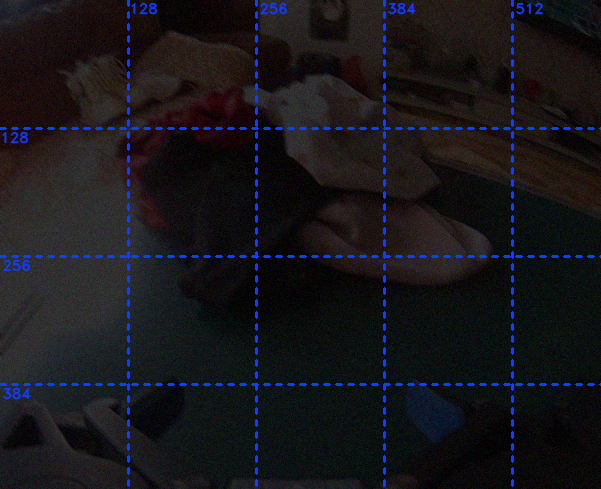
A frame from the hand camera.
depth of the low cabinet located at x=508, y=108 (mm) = 1615
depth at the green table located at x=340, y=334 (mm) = 257
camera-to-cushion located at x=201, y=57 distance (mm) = 1173
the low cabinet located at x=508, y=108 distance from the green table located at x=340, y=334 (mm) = 1934
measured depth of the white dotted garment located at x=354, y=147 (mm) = 355
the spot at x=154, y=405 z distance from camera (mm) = 100
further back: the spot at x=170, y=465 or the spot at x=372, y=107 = spot at x=372, y=107
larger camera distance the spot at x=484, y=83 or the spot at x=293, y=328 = spot at x=484, y=83
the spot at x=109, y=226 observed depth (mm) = 355
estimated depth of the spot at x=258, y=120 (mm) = 337
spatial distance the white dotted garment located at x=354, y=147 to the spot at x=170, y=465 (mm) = 339
